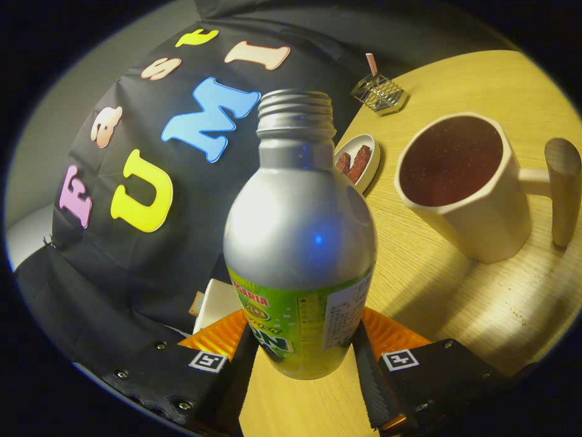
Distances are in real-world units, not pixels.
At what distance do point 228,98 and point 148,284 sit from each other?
3.024 feet

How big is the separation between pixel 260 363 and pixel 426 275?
39.4 centimetres

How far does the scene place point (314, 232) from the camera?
6.7 centimetres

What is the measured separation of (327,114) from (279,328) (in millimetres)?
107

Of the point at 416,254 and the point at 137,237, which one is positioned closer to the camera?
the point at 416,254

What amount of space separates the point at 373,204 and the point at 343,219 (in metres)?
0.28

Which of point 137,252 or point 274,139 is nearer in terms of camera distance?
point 274,139

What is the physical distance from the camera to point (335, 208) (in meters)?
0.07

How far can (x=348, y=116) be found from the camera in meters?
0.69

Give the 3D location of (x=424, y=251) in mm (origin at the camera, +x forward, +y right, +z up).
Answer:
(193, 148, -41)

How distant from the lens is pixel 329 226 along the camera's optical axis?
69 mm

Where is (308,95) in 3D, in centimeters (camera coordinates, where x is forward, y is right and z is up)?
(6.6, 0.6, 5.4)

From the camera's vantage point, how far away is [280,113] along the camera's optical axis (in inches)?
2.73

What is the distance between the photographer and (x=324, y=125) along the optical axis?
2.82 inches

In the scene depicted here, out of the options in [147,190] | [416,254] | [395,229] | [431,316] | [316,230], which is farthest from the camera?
[147,190]

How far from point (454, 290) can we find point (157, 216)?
0.85 m

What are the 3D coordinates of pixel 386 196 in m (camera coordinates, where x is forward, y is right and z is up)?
(0.301, 0.150, 0.041)

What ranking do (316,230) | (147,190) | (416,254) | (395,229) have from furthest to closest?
(147,190) > (395,229) > (416,254) > (316,230)

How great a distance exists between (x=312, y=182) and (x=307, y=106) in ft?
0.11

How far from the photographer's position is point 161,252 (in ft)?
2.25

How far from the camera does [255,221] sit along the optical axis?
2.81 inches

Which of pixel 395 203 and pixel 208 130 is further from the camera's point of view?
pixel 208 130

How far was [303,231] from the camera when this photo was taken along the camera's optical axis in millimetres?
67
